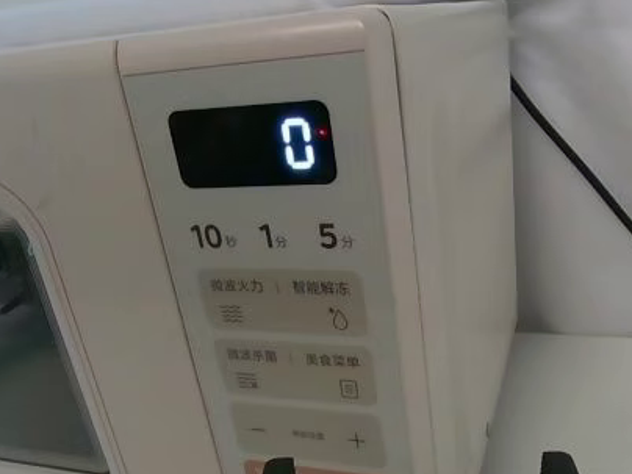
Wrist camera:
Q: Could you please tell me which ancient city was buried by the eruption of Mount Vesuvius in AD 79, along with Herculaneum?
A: Pompeii.
Q: Is it the case that the spot at pixel [518, 11] lies farther from the camera than the display located at [252, 146]?
A: yes
Q: Give the depth of the spot at pixel [466, 398] relative to the camera.
A: 28.3 cm
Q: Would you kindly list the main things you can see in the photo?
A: A white microwave, a black cable, dark gripper tips, and a white surface and backdrop.
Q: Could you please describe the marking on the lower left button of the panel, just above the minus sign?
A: It has Chinese characters above a small icon made of wavy horizontal lines.
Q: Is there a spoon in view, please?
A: No, there isn't.
Q: Compare the spot at pixel [463, 390] with the spot at pixel [617, 149]: which one is closer to the camera?
A: the spot at pixel [463, 390]
Q: Measure how far the display located at [252, 146] and the spot at pixel [604, 271] are from each other.
A: 36.2 cm
